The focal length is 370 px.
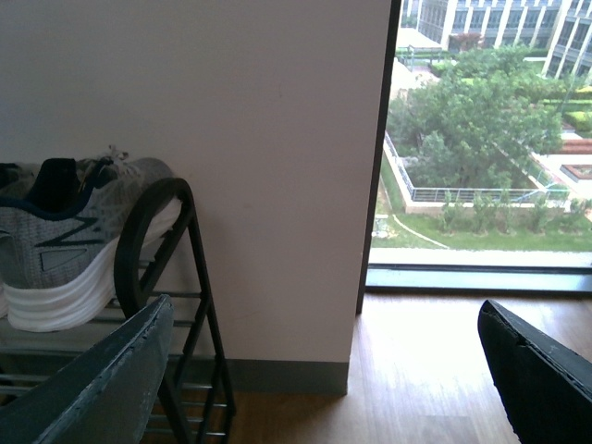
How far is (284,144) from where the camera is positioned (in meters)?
0.489

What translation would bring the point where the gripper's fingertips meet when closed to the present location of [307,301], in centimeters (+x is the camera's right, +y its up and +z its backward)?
(1.2, -10.8, -54.7)

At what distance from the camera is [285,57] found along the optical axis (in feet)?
1.415

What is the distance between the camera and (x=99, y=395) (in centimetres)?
6.8

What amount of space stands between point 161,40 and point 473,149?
29.27 inches

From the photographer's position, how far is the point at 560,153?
891mm

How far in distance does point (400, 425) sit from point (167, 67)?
78.6 cm

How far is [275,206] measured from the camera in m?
0.539

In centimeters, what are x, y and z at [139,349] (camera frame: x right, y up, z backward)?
(-3.4, -2.7, -8.0)

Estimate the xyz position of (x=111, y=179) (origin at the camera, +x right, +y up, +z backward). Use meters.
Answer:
(-0.170, 0.043, -0.337)

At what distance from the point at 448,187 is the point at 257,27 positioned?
0.690m

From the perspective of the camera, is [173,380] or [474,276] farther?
[474,276]

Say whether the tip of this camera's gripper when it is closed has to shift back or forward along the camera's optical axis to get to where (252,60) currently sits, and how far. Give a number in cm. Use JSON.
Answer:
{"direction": "forward", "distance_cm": 33.2}

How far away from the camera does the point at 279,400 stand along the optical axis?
0.813 m

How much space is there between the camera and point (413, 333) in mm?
969

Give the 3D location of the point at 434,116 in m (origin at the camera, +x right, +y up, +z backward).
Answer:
(0.315, 0.252, -0.836)

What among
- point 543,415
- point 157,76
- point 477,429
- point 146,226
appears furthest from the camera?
point 477,429

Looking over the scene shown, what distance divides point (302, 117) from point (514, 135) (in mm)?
649

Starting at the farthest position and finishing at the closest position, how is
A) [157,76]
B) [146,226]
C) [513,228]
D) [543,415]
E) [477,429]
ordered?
1. [513,228]
2. [477,429]
3. [157,76]
4. [146,226]
5. [543,415]

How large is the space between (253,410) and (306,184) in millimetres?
542

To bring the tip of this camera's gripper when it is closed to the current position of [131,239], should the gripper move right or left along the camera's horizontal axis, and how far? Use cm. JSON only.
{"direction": "left", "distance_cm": 14.9}

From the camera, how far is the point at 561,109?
0.836m

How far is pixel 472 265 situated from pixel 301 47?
0.909 m

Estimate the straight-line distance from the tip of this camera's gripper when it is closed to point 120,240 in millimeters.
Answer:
267

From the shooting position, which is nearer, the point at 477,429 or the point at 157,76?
the point at 157,76

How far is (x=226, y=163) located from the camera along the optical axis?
50.0 cm

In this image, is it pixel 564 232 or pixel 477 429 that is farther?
pixel 564 232
